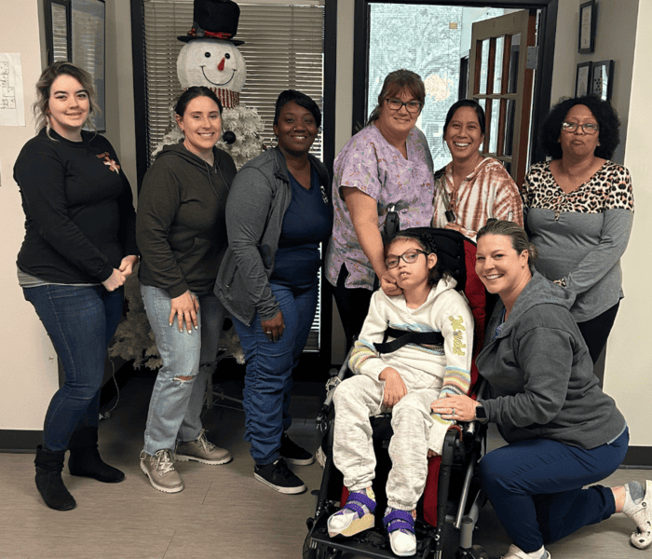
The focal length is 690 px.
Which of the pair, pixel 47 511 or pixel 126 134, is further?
pixel 126 134

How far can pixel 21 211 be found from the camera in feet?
9.60

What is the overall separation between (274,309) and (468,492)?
3.18ft

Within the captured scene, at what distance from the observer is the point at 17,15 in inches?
109

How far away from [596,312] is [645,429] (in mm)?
768

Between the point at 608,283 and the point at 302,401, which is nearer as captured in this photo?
the point at 608,283

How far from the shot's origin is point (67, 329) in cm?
256

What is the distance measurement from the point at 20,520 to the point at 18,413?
63 cm

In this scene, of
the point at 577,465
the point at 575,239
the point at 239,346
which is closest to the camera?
the point at 577,465

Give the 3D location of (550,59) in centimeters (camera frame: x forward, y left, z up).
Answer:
(372, -121, 119)

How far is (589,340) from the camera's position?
269cm

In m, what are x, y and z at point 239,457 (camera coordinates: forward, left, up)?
(3.14, 0.39, -0.82)

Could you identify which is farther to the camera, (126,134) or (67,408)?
(126,134)

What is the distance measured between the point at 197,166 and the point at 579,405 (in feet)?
5.31

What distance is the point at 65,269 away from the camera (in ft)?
8.29

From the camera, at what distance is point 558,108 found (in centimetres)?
269

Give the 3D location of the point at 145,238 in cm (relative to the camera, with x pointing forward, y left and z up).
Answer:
(257, 67, 16)

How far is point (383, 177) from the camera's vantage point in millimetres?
2541

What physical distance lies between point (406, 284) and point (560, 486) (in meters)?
0.82

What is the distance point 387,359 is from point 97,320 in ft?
3.64

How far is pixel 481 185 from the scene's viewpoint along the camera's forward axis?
8.39 ft

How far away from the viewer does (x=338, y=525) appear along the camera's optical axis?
2.12 m

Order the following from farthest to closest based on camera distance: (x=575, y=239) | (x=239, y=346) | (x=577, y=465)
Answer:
1. (x=239, y=346)
2. (x=575, y=239)
3. (x=577, y=465)
